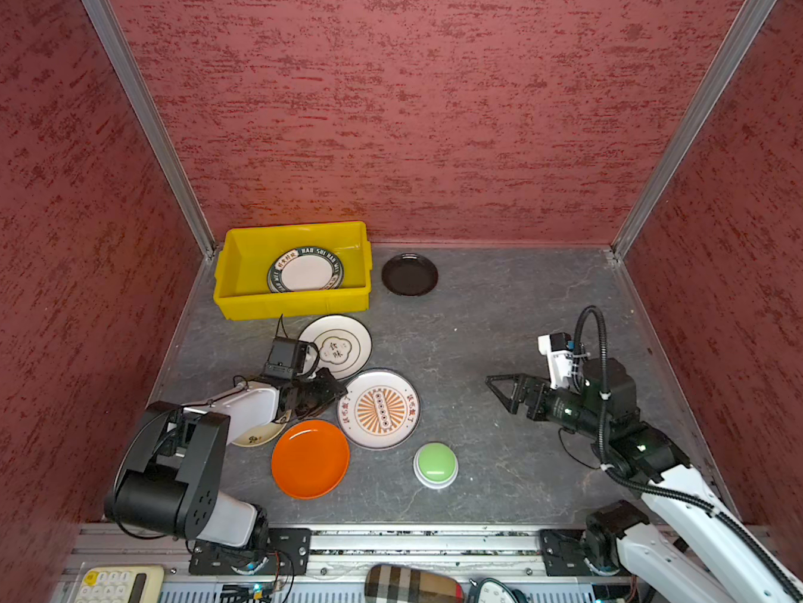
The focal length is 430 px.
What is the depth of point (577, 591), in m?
0.720
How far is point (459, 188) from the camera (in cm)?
112.6
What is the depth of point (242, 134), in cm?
101.8
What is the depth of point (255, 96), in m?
0.941
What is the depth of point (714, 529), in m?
0.483
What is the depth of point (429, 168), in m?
1.074
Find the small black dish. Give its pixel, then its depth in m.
(408, 273), 1.167 m
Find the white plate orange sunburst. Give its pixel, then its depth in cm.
(376, 408), 92.5 cm
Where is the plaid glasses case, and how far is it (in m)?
(403, 590), 0.689 m
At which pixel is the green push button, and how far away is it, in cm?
(435, 465), 83.2 cm
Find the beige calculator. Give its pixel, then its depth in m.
(109, 597), 0.691 m
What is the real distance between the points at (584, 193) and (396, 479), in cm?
85.7
